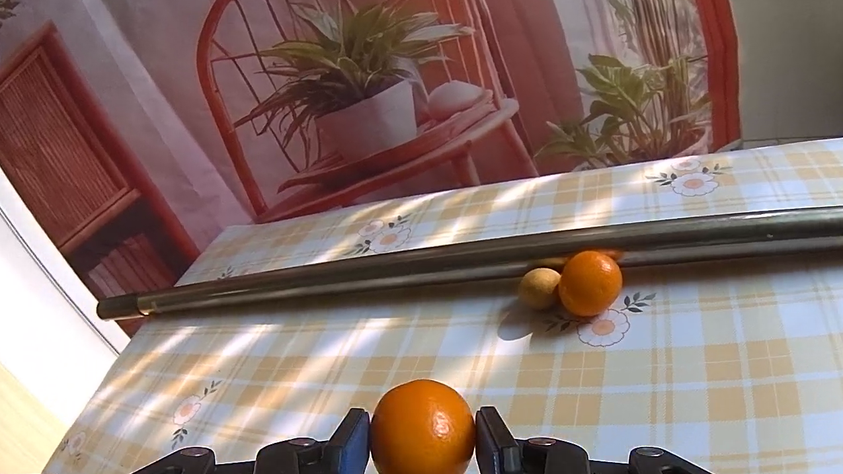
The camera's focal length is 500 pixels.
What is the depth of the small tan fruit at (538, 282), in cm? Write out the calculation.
Physical size ≈ 2.5 cm
Opposite edges: (534, 309), (542, 267)
Apparent size = sqrt((542 - 534)^2 + (309 - 267)^2) = 43 px
Distance = focal length * physical size / apparent size = 500 * 2.5 / 43 = 29.1 cm
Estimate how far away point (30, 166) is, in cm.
51.4
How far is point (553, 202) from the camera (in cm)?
38.5
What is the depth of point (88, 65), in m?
0.479
